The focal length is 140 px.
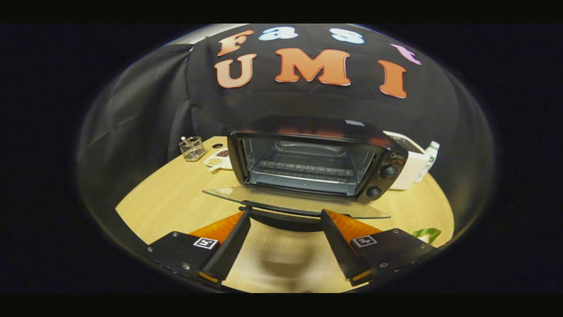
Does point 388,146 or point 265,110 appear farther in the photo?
point 265,110

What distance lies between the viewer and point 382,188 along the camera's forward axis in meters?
0.274

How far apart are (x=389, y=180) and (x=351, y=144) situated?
0.422 feet

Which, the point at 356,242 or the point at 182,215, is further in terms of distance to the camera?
the point at 182,215

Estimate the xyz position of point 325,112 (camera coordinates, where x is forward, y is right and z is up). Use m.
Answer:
(0.620, 0.190, 0.279)

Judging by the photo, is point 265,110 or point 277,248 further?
point 265,110

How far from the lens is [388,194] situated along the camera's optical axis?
0.367 meters

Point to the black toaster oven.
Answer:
(317, 160)

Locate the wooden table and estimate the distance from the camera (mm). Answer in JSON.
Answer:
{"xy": [172, 198], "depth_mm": 384}

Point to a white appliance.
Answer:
(411,164)

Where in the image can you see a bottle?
[433,155]

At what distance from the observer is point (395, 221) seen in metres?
0.279

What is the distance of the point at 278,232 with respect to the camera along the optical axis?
11.66 inches

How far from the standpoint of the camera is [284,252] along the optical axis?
9.84 inches

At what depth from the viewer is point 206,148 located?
74.5cm

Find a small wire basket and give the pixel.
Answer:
(191, 149)

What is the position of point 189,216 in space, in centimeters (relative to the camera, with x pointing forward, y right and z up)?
(32.5, -27.9, -17.4)

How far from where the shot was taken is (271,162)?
46.0 centimetres

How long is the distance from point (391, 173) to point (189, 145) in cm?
75.5

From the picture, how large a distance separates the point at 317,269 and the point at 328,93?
27.90 inches

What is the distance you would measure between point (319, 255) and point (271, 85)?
0.761m

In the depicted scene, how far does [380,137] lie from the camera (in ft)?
0.898
